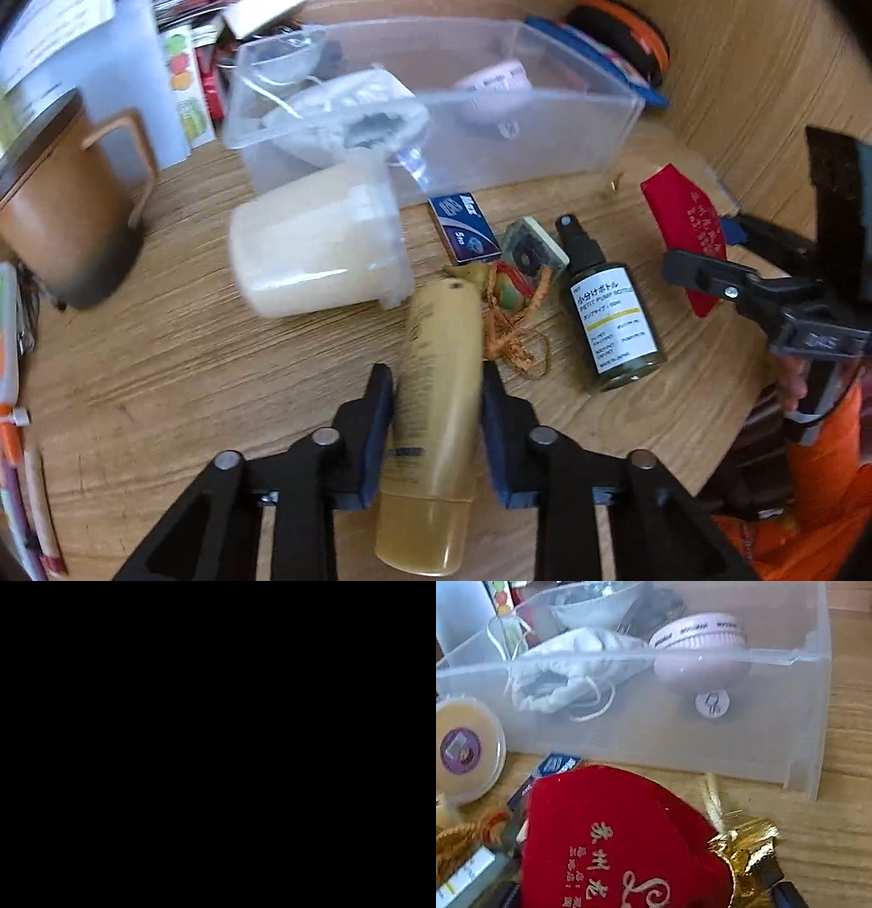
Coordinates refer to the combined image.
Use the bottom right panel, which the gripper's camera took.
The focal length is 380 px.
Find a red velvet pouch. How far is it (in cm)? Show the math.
Location: (620, 893)
Edge pixels: (521, 892), (727, 907)
Size in the image = √((727 - 521)² + (907 - 892)²) = 207 px
Actual size ≈ 5.8 cm
Distance = focal length × actual size / size in the image = 380 × 5.8 / 207 = 10.6 cm
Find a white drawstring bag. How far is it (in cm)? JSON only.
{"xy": [576, 666], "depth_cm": 17.4}
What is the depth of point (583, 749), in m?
0.227
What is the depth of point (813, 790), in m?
0.171
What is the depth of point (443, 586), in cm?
33.5
